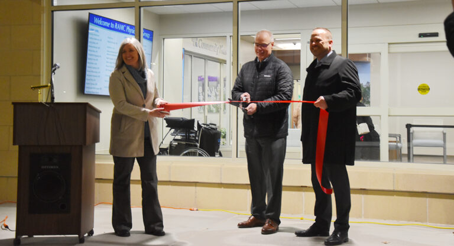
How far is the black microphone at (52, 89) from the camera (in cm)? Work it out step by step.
Edges: (57, 62), (50, 101)
Real span across the line of sight: about 28.8 cm
Apparent span = sqrt((57 - 50)^2 + (101 - 62)^2) = 40 px
Focal length: about 440 px
Depth = focal length * real span / apparent span = 440 * 28.8 / 40 = 316.8 cm
